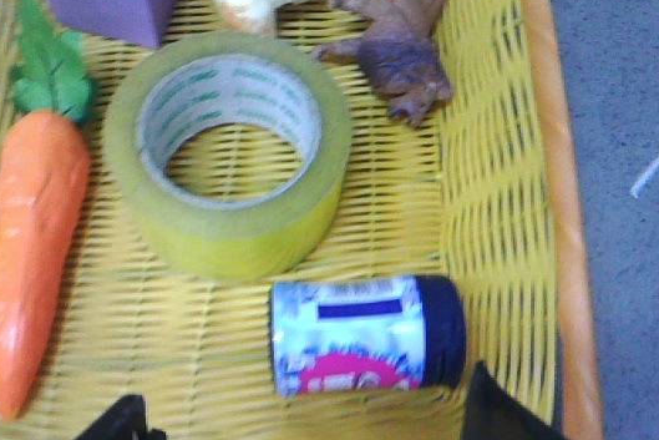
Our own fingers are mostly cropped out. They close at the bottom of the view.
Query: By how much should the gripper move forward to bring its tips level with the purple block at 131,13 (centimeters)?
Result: Roughly 25.3cm ahead of the tips.
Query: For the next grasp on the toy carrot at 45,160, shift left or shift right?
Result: I'd say left.
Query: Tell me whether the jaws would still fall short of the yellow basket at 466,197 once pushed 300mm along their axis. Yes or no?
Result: no
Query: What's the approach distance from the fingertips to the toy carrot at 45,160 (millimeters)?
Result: Something like 191mm.
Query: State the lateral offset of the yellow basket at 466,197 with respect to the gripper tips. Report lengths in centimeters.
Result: It's 7.8cm to the right.
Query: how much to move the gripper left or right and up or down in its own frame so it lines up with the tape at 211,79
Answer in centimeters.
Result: The alignment correction needed for the tape at 211,79 in the gripper's frame is 4.7cm to the left and 5.1cm up.
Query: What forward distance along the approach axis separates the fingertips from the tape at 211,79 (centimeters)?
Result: I'd say 21.9cm.
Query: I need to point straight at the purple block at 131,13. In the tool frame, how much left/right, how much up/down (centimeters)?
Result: Move the gripper 9.2cm to the left and 8.2cm up.
